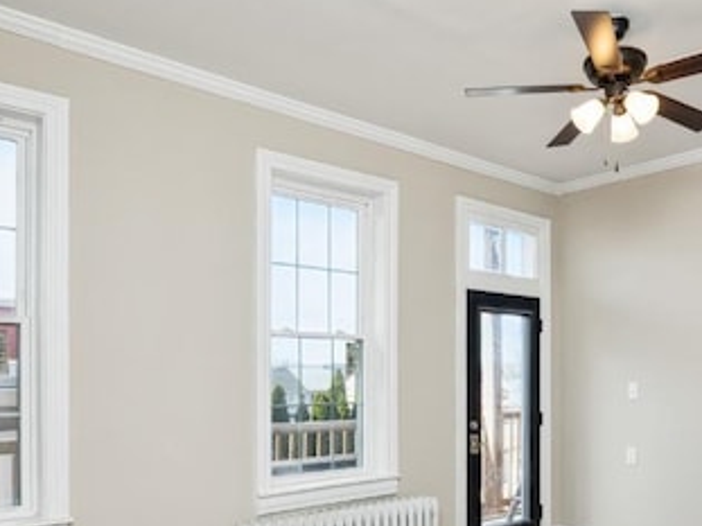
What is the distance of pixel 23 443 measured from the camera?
334cm

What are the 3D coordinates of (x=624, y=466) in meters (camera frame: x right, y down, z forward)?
(1.98, 1.47, 4.66)

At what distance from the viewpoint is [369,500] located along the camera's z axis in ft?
13.7

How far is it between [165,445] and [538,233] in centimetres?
318

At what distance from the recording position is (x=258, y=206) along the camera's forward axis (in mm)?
4009

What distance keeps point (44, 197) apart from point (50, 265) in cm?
30

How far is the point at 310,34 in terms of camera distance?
3.37 m

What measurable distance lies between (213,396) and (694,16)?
2.91 meters

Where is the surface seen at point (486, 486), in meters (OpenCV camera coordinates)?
(0.99, 1.65, 4.89)

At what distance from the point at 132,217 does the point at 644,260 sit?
3.31 meters

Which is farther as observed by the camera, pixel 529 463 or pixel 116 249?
pixel 529 463

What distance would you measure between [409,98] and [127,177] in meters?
1.51

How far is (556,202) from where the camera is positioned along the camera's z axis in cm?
545

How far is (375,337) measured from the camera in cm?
443

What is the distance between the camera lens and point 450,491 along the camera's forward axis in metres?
4.55

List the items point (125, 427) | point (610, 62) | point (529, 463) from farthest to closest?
1. point (529, 463)
2. point (125, 427)
3. point (610, 62)

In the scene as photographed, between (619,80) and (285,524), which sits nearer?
(619,80)

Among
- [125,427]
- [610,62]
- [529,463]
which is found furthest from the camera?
[529,463]

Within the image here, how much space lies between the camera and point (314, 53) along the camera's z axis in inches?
140

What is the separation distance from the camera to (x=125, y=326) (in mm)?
3553

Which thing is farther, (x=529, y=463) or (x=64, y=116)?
(x=529, y=463)

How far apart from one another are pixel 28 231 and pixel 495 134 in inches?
103

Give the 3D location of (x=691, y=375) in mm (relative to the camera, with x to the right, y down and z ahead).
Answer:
(2296, 750, 4309)
